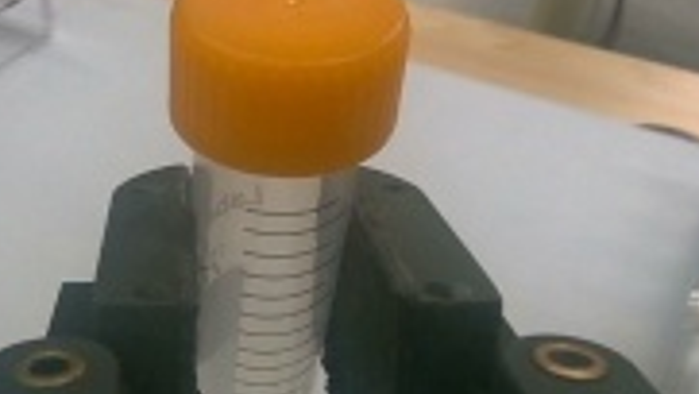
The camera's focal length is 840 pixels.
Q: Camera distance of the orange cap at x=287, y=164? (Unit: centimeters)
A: It's roughly 7.0 centimeters from the lens.
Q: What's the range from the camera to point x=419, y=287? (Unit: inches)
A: Close to 3.2 inches.
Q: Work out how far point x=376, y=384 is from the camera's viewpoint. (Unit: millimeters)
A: Around 84 millimeters.
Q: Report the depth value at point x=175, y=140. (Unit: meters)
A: 0.350 meters.
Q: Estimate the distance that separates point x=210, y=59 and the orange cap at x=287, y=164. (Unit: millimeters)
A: Straight line: 11 millimeters.
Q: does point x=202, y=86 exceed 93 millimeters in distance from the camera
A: no
